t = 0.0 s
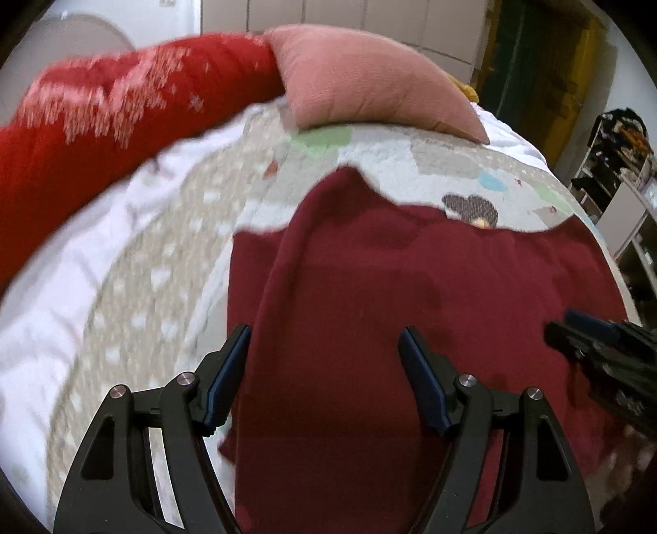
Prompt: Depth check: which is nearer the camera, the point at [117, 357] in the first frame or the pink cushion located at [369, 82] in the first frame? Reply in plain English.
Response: It looks like the point at [117, 357] in the first frame is nearer.

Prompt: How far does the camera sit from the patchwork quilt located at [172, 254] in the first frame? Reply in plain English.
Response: About 0.174 m.

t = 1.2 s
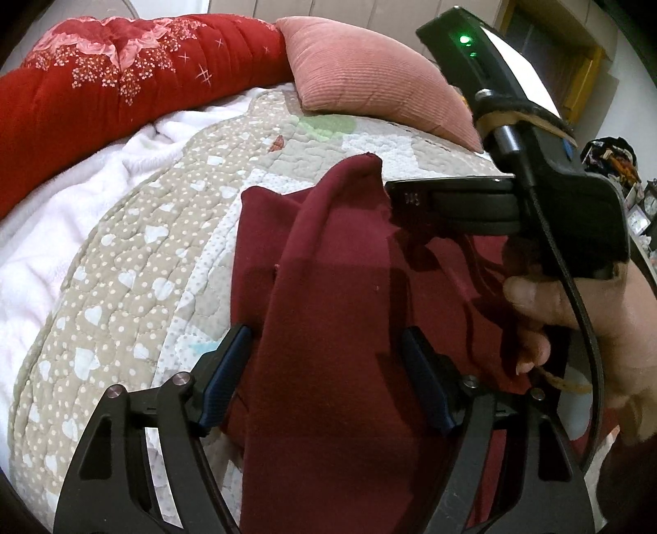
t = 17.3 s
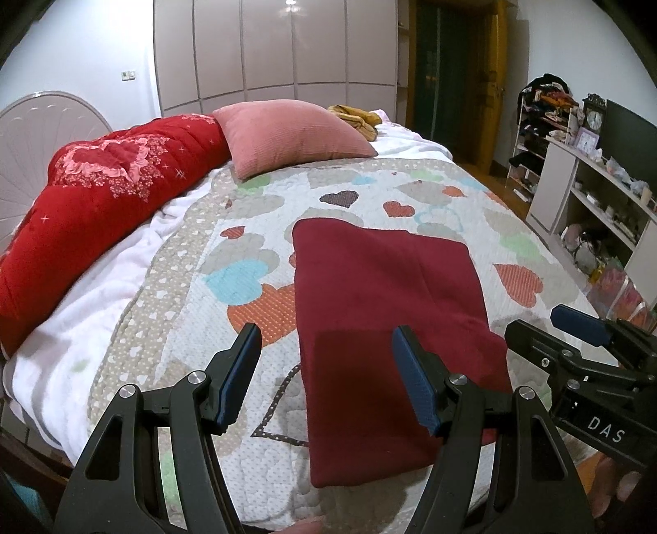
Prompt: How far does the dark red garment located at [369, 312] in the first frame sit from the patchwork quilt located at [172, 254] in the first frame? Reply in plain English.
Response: Somewhere around 0.154 m.

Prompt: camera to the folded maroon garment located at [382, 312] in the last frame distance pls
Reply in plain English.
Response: 0.203 m.

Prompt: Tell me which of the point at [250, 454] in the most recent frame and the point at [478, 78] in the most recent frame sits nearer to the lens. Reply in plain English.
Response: The point at [250, 454] in the most recent frame, I think.

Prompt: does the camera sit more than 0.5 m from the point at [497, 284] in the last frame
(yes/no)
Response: No

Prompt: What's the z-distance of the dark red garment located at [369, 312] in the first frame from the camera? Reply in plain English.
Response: Maybe 0.128 m.

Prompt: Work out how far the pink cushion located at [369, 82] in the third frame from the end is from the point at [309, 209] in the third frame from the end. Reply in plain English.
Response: Roughly 0.268 m in a straight line.

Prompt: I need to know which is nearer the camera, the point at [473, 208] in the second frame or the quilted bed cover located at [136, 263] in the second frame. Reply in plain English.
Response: The point at [473, 208] in the second frame is nearer.

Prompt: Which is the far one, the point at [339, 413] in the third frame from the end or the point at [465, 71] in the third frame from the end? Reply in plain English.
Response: The more distant is the point at [465, 71] in the third frame from the end.

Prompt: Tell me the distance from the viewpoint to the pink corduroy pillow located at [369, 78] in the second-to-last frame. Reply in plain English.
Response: Approximately 0.280 m.

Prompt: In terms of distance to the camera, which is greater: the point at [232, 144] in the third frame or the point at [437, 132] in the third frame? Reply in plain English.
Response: The point at [437, 132] in the third frame sits farther back.

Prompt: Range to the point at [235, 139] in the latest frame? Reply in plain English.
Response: 0.570 m.

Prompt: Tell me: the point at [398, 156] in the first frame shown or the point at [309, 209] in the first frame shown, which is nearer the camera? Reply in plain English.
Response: It looks like the point at [309, 209] in the first frame shown is nearer.

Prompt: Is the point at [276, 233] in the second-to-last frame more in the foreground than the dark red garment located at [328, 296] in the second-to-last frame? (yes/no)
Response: No

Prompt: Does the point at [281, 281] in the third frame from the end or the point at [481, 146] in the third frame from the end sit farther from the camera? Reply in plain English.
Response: The point at [481, 146] in the third frame from the end, I'd say.

